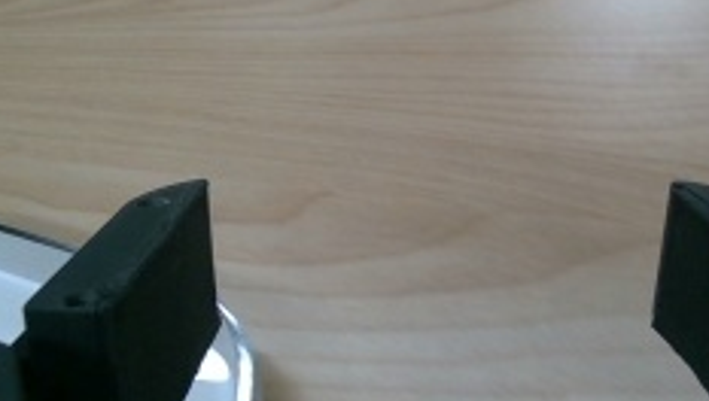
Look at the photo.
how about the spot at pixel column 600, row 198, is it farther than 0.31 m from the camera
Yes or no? No.
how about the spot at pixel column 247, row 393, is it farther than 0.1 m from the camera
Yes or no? Yes.
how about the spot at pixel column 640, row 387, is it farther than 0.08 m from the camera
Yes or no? Yes.
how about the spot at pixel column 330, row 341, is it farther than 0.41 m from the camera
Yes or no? No.
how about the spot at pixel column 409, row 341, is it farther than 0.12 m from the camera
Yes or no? Yes.
